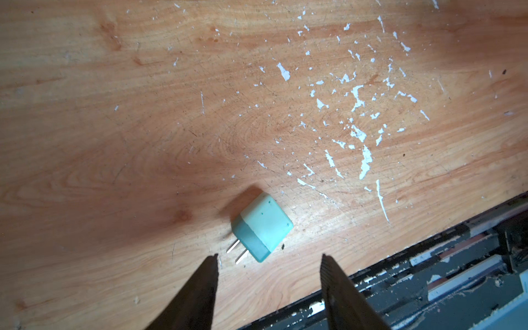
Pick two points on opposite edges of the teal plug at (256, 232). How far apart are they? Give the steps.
Actual size ≈ 4.3 cm
Edges: (239, 215), (273, 249)
Apparent size = √((273 - 239)² + (249 - 215)²) = 48 px
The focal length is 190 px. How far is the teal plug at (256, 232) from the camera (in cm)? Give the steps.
Depth = focal length × actual size / apparent size = 190 × 4.3 / 48 = 17.0 cm
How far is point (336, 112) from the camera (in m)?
0.217
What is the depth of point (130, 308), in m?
0.162
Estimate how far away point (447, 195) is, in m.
0.252
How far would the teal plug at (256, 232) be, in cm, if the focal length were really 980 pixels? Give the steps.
Depth = focal length × actual size / apparent size = 980 × 4.3 / 48 = 87.8 cm
